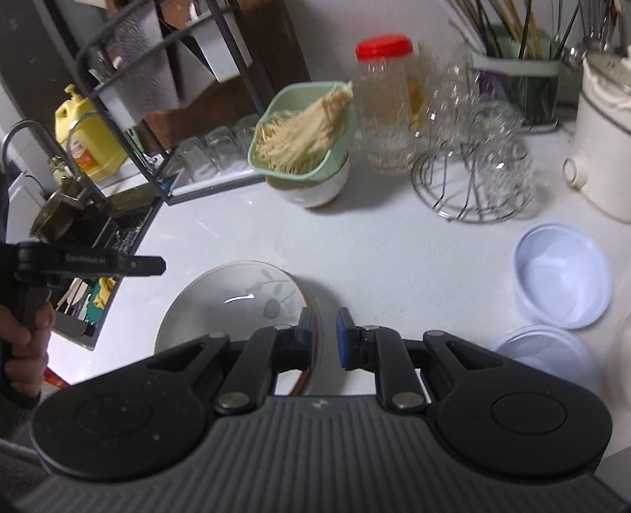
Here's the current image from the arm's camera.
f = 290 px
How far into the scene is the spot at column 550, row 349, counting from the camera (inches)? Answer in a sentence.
Measured from the camera, the spot at column 550, row 349 is 7.4 inches away.
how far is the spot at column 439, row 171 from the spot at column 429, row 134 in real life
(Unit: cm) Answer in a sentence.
Taking depth into account, the spot at column 429, row 134 and the spot at column 439, row 171 are 5.9 centimetres apart.
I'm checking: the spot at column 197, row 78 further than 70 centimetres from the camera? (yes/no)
no
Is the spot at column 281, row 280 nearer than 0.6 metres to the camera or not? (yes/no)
yes
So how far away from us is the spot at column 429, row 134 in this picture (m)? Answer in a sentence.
The distance from the camera to the spot at column 429, row 134 is 0.347 metres.
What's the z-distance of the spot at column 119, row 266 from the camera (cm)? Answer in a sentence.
The distance from the camera to the spot at column 119, row 266 is 19.3 centimetres.
